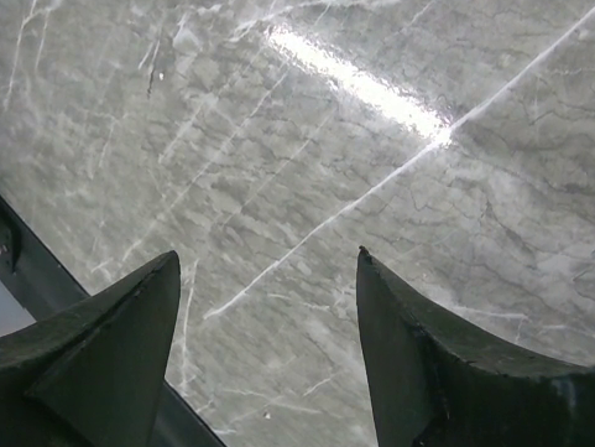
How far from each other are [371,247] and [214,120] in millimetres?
121

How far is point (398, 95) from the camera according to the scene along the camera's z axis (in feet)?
0.709

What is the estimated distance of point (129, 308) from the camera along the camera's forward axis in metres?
0.102

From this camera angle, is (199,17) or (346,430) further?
(346,430)

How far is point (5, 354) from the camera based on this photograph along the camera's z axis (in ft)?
0.243

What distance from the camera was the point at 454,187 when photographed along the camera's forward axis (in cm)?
21.4

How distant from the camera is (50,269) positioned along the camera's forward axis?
49.9cm

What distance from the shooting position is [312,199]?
0.868 feet

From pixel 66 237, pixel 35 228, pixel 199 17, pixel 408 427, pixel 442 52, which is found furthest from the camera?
pixel 35 228

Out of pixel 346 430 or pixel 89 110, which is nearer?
pixel 346 430

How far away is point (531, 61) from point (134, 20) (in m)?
0.239

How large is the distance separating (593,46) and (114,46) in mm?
282

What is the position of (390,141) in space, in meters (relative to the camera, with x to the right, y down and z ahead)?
(0.043, -0.038, 0.226)

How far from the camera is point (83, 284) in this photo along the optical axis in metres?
0.468

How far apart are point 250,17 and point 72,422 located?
0.728 feet

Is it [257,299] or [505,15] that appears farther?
[257,299]

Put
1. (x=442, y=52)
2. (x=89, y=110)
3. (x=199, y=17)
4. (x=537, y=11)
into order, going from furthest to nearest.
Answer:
(x=89, y=110) → (x=199, y=17) → (x=442, y=52) → (x=537, y=11)

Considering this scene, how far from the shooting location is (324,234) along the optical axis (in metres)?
0.267

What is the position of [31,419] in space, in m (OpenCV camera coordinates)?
(-0.036, 0.026, 0.065)

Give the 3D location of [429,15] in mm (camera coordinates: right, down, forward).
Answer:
(54, -85, 196)

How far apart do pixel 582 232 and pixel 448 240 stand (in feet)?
0.177

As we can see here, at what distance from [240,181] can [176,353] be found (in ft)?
0.607

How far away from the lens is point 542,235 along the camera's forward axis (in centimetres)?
19.9
